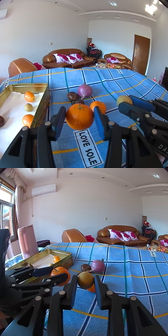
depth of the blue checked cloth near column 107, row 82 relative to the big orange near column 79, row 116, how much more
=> 25.8 cm
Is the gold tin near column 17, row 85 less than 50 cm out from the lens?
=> yep
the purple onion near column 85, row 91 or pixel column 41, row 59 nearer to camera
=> the purple onion near column 85, row 91
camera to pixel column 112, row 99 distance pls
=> 27.7 cm
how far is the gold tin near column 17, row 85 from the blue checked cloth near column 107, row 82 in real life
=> 40.3 cm
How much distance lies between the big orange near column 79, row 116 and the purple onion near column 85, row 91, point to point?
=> 15.3 cm
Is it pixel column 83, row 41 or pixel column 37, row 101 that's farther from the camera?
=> pixel column 83, row 41
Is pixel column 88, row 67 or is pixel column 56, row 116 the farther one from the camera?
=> pixel column 88, row 67
